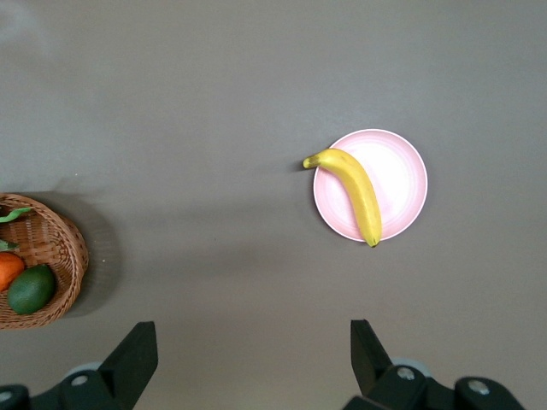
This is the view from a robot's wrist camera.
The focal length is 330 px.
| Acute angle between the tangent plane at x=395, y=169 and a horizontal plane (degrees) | 4 |
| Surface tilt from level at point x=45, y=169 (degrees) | 0 |
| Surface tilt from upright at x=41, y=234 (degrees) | 87 |
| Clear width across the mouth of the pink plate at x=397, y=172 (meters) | 0.181 |
